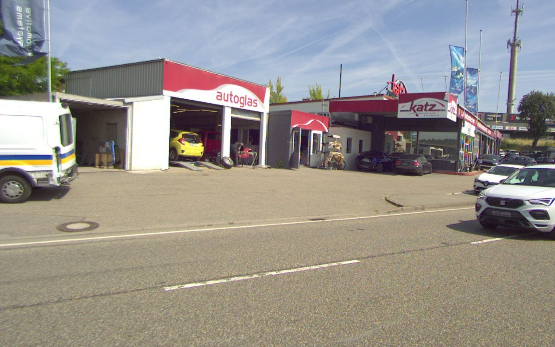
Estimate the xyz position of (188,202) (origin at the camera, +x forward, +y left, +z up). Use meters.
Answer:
(10.70, 2.53, -0.80)

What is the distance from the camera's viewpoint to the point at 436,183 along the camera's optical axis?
19439 millimetres

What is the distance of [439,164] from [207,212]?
22.6m

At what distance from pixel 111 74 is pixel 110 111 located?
3429 millimetres

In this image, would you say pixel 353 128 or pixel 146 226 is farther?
pixel 353 128

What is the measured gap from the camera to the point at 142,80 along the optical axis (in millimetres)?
17625

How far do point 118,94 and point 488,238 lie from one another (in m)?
15.7

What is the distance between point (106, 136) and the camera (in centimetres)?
1677

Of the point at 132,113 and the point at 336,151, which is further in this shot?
the point at 336,151

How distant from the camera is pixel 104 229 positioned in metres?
7.87

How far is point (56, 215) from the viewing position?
8.53 meters

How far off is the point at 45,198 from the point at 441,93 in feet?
68.1

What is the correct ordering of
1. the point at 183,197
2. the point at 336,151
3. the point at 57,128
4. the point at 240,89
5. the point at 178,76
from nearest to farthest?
the point at 57,128 → the point at 183,197 → the point at 178,76 → the point at 240,89 → the point at 336,151

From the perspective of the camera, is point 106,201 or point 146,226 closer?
point 146,226

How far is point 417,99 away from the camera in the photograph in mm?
22838

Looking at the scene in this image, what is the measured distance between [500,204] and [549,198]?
1066 mm

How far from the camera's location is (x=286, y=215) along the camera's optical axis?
10.1 metres

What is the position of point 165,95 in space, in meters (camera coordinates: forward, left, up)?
(17.04, 5.09, 3.43)

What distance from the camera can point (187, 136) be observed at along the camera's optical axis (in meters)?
19.9

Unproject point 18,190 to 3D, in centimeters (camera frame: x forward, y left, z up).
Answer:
(968, 655, -41)

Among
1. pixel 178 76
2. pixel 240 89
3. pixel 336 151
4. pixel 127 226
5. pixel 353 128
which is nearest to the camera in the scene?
pixel 127 226

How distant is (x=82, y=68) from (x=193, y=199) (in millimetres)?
13890

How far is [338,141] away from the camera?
84.6ft
